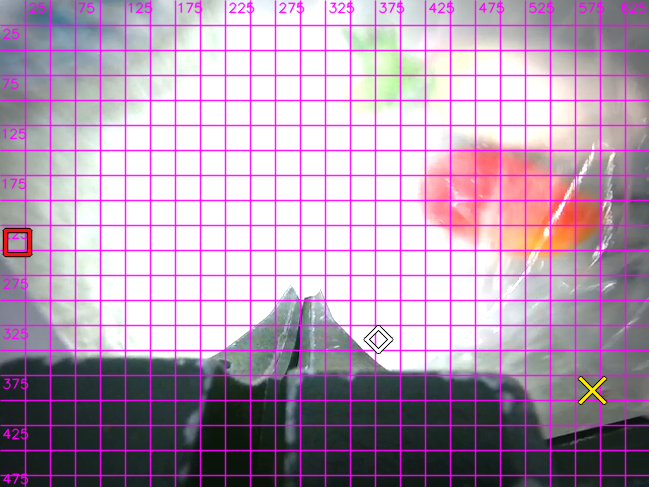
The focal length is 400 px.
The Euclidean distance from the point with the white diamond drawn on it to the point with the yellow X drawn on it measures 17.8 centimeters.
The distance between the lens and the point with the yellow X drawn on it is 31.7 centimeters.
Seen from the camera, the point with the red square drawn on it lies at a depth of 32.5 centimeters.
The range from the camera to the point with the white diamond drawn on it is 31.8 centimeters.
